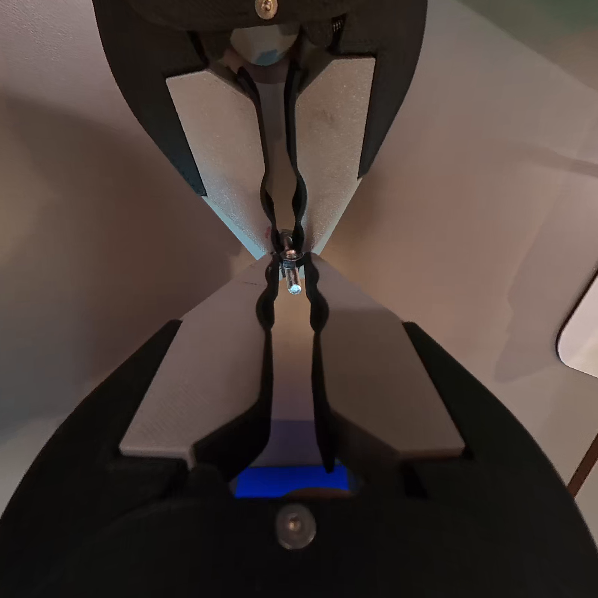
Question: The point at x=76, y=96 is how far from the camera? I need it in centimeters. Use a full sentence.
Answer: Judging by eye, the point at x=76, y=96 is 17.5 cm from the camera.

Question: Distance between the point at x=94, y=330 and the point at x=577, y=154 please
I need it in centimeters. Use a full sentence.
Answer: The point at x=577, y=154 lies at a distance from the point at x=94, y=330 of about 35.3 cm.

Question: what is distance of the point at x=577, y=154 to the camera
I need it in centimeters. Use a full sentence.
Answer: The point at x=577, y=154 has a depth from the camera of 24.7 cm.

